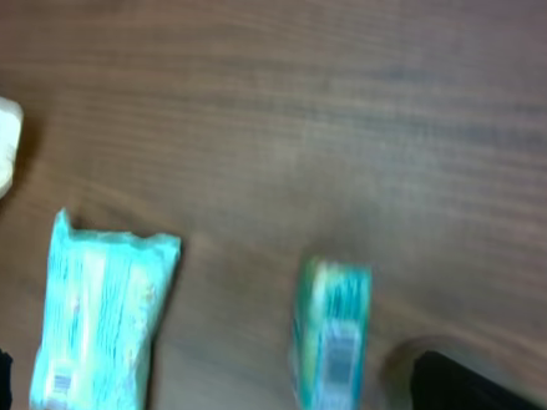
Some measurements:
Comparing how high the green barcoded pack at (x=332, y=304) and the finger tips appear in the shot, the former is higher.
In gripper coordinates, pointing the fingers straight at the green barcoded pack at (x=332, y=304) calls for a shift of 50 millimetres to the right and 39 millimetres down.
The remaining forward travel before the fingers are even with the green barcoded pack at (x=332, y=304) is 80 millimetres.
